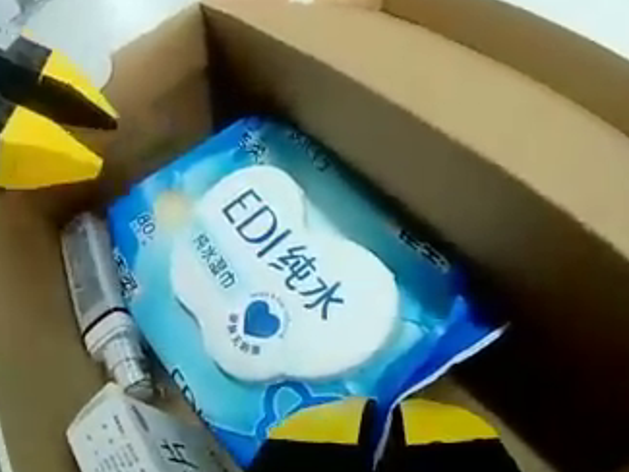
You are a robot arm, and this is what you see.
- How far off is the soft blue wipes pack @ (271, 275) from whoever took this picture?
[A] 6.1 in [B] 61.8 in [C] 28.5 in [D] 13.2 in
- [A]
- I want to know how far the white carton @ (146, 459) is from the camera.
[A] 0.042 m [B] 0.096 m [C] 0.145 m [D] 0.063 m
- [B]
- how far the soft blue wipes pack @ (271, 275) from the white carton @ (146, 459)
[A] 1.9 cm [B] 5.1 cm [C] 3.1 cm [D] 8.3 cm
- [D]
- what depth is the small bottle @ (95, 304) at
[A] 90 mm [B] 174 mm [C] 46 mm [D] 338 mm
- [B]
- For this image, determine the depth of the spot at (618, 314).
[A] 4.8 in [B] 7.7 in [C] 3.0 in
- [C]
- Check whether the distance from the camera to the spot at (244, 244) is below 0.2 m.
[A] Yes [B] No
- [A]
